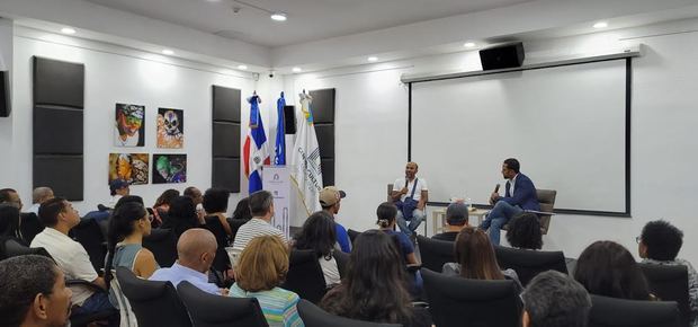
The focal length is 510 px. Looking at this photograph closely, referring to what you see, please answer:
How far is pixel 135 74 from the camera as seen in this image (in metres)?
7.79

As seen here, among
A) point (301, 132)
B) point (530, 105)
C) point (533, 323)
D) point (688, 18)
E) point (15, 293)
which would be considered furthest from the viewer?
point (301, 132)

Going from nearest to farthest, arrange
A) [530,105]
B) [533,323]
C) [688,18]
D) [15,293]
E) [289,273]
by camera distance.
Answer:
[15,293], [533,323], [289,273], [688,18], [530,105]

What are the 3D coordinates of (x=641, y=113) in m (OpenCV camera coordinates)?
(3.60, -0.62, 6.30)

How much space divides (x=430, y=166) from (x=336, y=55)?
245cm

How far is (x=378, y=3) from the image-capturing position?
6.87 metres

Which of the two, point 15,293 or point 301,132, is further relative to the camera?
point 301,132

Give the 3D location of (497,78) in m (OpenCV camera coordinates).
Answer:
(2.15, -1.23, 7.42)

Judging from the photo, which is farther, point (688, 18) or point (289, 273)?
point (688, 18)

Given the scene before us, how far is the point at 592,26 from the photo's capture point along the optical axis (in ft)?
21.0

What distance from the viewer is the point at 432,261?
3791 millimetres

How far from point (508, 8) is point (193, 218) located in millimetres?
4896

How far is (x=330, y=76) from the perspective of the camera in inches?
368

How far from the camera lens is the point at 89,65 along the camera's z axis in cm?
725

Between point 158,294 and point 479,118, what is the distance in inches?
243

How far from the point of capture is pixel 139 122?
7.80 meters

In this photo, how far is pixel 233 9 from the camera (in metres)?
7.06

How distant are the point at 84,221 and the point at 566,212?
573 centimetres

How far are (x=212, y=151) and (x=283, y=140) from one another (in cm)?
128

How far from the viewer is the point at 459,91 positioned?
781 cm

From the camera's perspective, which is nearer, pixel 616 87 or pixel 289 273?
pixel 289 273

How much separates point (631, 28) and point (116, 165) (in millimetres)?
7266

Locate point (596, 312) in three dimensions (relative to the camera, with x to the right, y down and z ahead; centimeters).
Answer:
(98, 59, 203)
